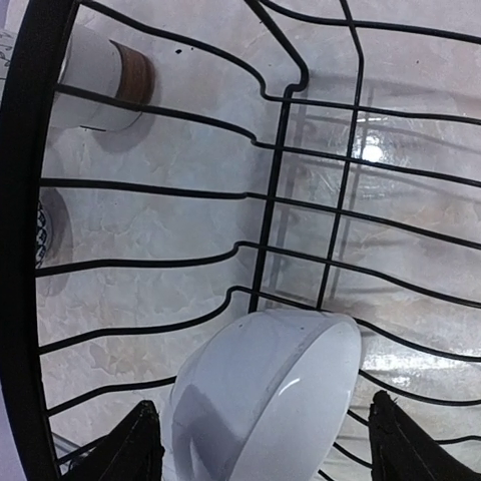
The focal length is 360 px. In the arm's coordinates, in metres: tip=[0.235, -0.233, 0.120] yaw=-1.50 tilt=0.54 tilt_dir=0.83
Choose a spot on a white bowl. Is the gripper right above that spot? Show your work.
White bowl: at (255, 411)
Where the gripper would land: (263, 416)
Gap right in the image ≈ -0.003 m
Gap up in the image ≈ 0.001 m
Image right, in the arm's axes = (cos(yaw), sin(yaw)) = (cos(-1.50), sin(-1.50)) = (0.071, -0.997)
Image up, in the arm's axes = (-sin(yaw), cos(yaw)) = (0.997, 0.071)
Move = gap right × image right + gap up × image up = -0.003 × (0.071, -0.997) + 0.001 × (0.997, 0.071) = (0.001, 0.003) m
New position = tip + move = (0.235, -0.233) + (0.001, 0.003) = (0.236, -0.230) m
Distance to move = √(0.001² + 0.003²) = 0.003 m
Lined up (within 0.02 m)? 0.003 < 0.02, so yes
